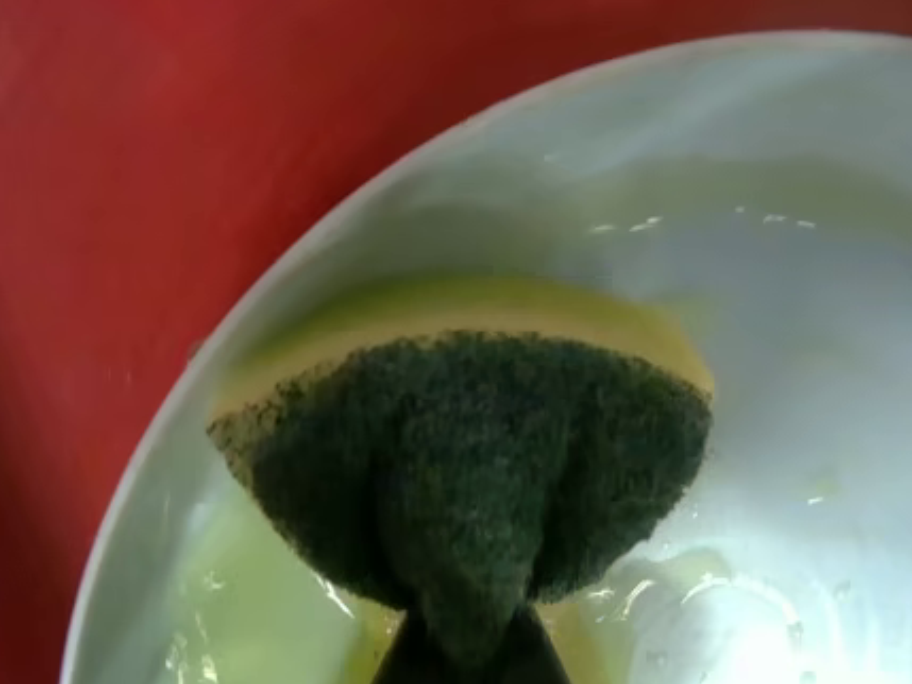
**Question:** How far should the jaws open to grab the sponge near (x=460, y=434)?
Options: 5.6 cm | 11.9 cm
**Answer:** 5.6 cm

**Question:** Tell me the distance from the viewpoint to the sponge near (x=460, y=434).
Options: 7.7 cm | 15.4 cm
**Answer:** 7.7 cm

